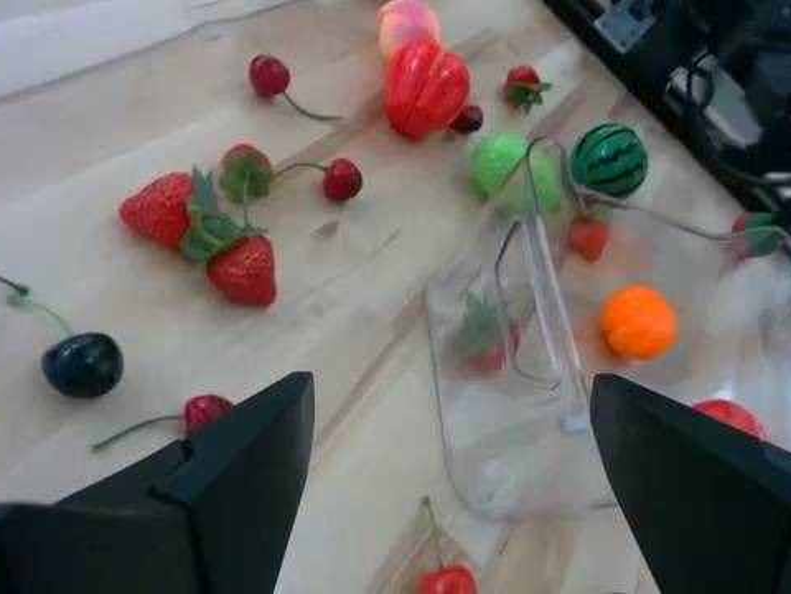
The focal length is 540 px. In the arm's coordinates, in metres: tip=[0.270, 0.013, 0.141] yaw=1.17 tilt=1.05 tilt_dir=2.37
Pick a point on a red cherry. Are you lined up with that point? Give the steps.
Red cherry: at (267, 71)
Where the gripper would land if it went straight down: (243, 524)
Offset right in the image ≈ -0.036 m, ignoring height (the point only appears right of the landing spot because of the viewpoint)
Offset up in the image ≈ 0.238 m
Image right, in the arm's axes = (cos(yaw), sin(yaw)) = (cos(1.17), sin(1.17)) = (0.390, 0.921)
Image up, in the arm's axes = (-sin(yaw), cos(yaw)) = (-0.921, 0.390)
Move = offset right * image right + offset up * image up = -0.036 * (0.390, 0.921) + 0.238 * (-0.921, 0.390) = (-0.233, 0.060) m
Target = tip + move = (0.270, 0.013) + (-0.233, 0.060) = (0.037, 0.073) m
Distance to move = sqrt((-0.233)^2 + 0.060^2) = 0.241 m
Lined up (within 0.02 m)? 0.241 >= 0.02, so no
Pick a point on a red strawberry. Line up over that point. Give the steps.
Red strawberry: at (155, 212)
Where the gripper would land if it went straight down: (243, 524)
Offset right in the image ≈ -0.066 m
Offset up in the image ≈ 0.115 m
Image right, in the arm's axes = (cos(yaw), sin(yaw)) = (cos(1.17), sin(1.17)) = (0.390, 0.921)
Image up, in the arm's axes = (-sin(yaw), cos(yaw)) = (-0.921, 0.390)
Move = offset right * image right + offset up * image up = -0.066 * (0.390, 0.921) + 0.115 * (-0.921, 0.390) = (-0.132, -0.016) m
Target = tip + move = (0.270, 0.013) + (-0.132, -0.016) = (0.138, -0.003) m
Distance to move = sqrt((-0.132)^2 + (-0.016)^2) = 0.133 m
Already lined up (within 0.02 m)? 0.133 >= 0.02, so no
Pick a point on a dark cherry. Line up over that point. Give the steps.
Dark cherry: at (81, 363)
Where the gripper would land if it went straight down: (243, 524)
Offset right in the image ≈ -0.073 m
Offset up in the image ≈ 0.044 m
Image right, in the arm's axes = (cos(yaw), sin(yaw)) = (cos(1.17), sin(1.17)) = (0.390, 0.921)
Image up, in the arm's axes = (-sin(yaw), cos(yaw)) = (-0.921, 0.390)
Move = offset right * image right + offset up * image up = -0.073 * (0.390, 0.921) + 0.044 * (-0.921, 0.390) = (-0.069, -0.050) m
Target = tip + move = (0.270, 0.013) + (-0.069, -0.050) = (0.201, -0.037) m
Distance to move = sqrt((-0.069)^2 + (-0.050)^2) = 0.085 m
Already lined up (within 0.02 m)? 0.085 >= 0.02, so no
